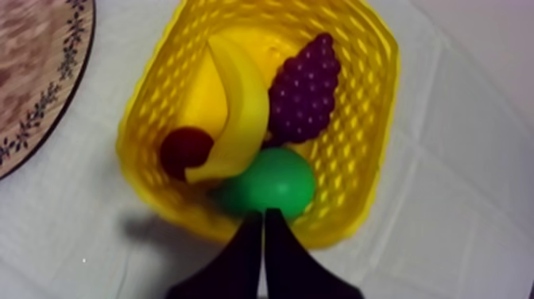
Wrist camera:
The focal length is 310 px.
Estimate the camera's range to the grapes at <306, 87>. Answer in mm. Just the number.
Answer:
267
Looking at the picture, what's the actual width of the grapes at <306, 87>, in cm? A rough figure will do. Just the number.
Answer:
6
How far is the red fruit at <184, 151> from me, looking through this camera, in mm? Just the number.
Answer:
236
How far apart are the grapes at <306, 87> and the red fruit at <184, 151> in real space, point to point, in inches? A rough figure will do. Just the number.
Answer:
5
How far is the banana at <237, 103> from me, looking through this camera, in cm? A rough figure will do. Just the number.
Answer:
27
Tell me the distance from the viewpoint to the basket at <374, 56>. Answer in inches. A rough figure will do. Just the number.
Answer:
10
